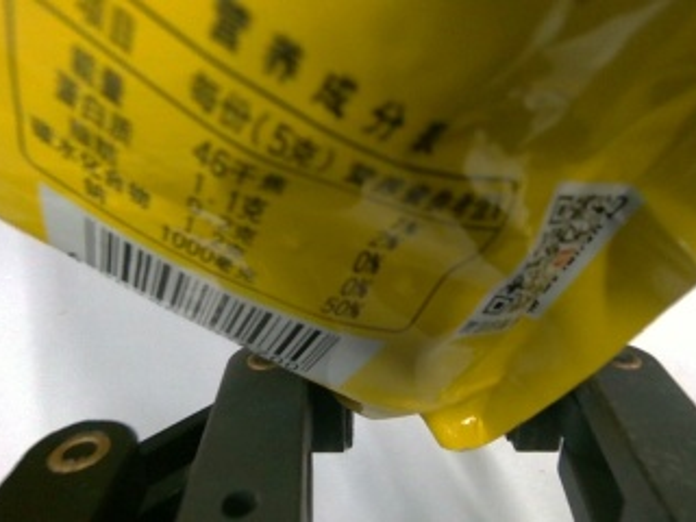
### What is the distance between the camera and the surface at column 275, row 392? Tell me briefly.
Close to 6.8 centimetres.

### please estimate depth for the surface at column 386, row 455
Tell me briefly.
Maybe 12.3 centimetres.

### Is the surface at column 192, row 364 more in the foreground than the surface at column 575, row 431?
no

### Is the separation between the surface at column 536, row 436 and the camera under 15 centimetres?
yes

### Depth-wise, the surface at column 183, row 333 or the surface at column 427, row 325: which comes first? Tell me briefly.
The surface at column 427, row 325 is the nearer one.

### distance the surface at column 192, row 364 and the surface at column 183, row 333
Tell me briefly.
Somewhere around 1.1 centimetres.

### How long would a straight line from the surface at column 536, row 436 to the surface at column 386, row 455 be? Tell me briefly.
It's about 5.7 centimetres.

